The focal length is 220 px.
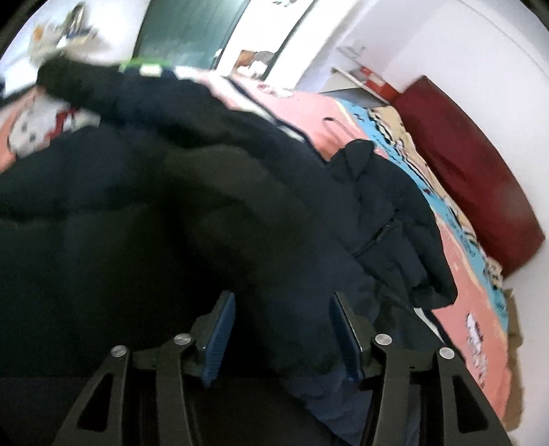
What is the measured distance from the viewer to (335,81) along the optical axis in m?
1.152

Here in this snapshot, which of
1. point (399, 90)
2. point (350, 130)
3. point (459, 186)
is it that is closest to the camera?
point (350, 130)

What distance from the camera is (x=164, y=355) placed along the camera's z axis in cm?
6.2

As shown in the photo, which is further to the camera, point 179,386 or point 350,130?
point 350,130

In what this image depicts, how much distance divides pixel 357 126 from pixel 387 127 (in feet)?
1.420

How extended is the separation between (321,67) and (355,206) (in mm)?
1179

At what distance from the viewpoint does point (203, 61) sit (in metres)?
1.466

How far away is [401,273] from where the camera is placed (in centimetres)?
30.0

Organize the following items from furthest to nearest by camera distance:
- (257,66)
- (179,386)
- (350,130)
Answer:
(257,66)
(350,130)
(179,386)

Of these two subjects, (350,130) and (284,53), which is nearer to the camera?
(350,130)

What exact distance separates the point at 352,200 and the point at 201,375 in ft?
0.980

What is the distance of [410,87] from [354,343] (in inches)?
65.69

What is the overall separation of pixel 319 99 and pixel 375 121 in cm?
46.7

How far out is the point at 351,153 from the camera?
0.348m

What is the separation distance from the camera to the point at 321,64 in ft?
3.449

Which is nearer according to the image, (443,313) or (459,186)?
(443,313)

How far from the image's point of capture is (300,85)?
114.6cm

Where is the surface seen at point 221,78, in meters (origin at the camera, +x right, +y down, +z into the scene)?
(-0.142, -0.385, 0.495)

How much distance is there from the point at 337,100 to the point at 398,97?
0.605 metres

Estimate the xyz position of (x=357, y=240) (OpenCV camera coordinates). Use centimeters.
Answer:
(11.2, 2.3, 29.1)

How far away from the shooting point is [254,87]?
1.797 feet

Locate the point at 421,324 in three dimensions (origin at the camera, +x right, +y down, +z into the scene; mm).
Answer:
(182, 123, 216)

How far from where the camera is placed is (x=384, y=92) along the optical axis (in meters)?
1.167
